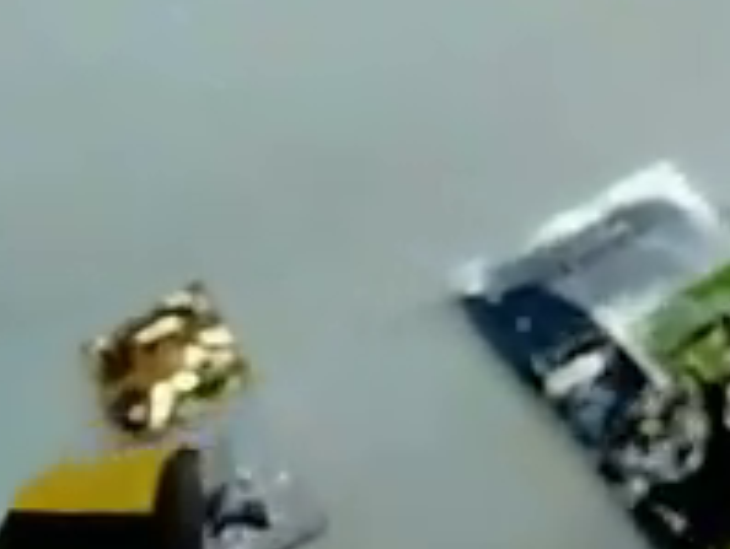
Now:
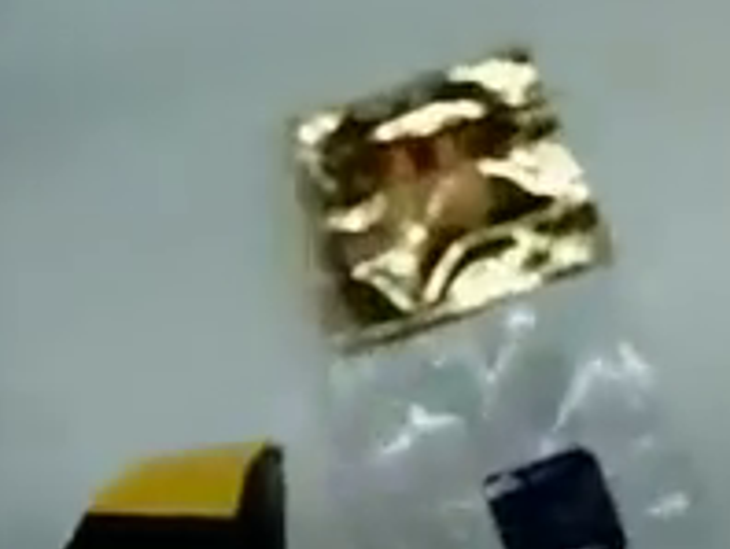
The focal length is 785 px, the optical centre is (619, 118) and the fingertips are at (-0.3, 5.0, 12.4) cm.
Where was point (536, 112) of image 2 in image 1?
[210, 315]
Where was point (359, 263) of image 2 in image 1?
[128, 413]
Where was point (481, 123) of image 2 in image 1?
[182, 328]
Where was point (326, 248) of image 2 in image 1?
[109, 409]
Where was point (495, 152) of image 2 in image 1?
[192, 341]
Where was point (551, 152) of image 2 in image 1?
[220, 335]
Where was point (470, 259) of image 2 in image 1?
[182, 400]
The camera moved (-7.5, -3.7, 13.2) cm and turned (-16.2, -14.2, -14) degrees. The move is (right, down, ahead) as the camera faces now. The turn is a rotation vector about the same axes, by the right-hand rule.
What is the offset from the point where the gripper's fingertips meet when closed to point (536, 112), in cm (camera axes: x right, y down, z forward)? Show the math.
Same point in image 1: (210, 315)
Lens distortion: too large to triangulate
Depth by eye ≈ 18.3 cm
Right of the camera = (x − centre x) × depth / focal length = (536 − 619) × 18.3 / 785 = -1.9 cm
Down from the camera = (y − centre y) × depth / focal length = (112 − 118) × 18.3 / 785 = -0.1 cm
From the fingertips = (right, down, depth) − fingertips = (-1.9, -0.1, 18.3) − (-0.3, 5.0, 12.4) = (-1.6, -5.1, 5.9) cm
Between the fingers? no
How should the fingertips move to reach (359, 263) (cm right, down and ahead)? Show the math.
Same point in image 1: (128, 413)
Lens distortion: too large to triangulate
Depth by eye ≈ 16.0 cm
Right of the camera ≈ -5.6 cm
Down from the camera ≈ 3.1 cm
From the fingertips = (right, down, depth) − fingertips = (-5.6, 3.1, 16.0) − (-0.3, 5.0, 12.4) = (-5.3, -1.9, 3.6) cm
Between the fingers? no
